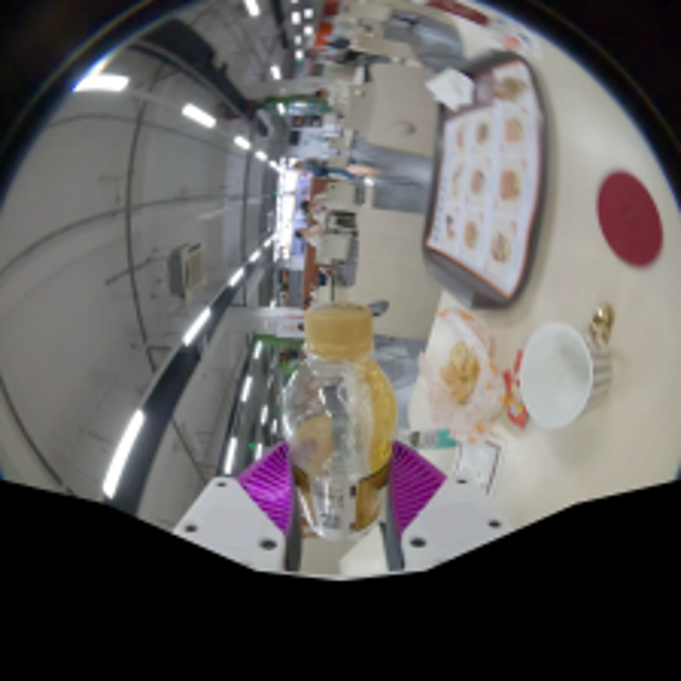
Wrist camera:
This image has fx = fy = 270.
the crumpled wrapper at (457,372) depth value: 1.1 feet.
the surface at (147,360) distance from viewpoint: 9.9 feet.
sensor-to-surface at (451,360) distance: 1.2 feet.
